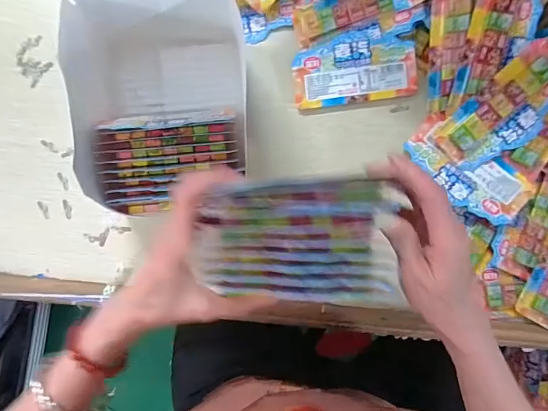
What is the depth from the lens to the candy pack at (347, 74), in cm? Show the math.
Opposite edges: (292, 76), (417, 58)
Real span parallel to the image plane ≈ 14.9 cm
Span in pixels = √((417 - 292)² + (76 - 58)²) = 126 px
Focal length ≈ 360 px
Distance from the camera = focal length · real span / span in pixels = 360 · 14.9 / 126 = 42.6 cm
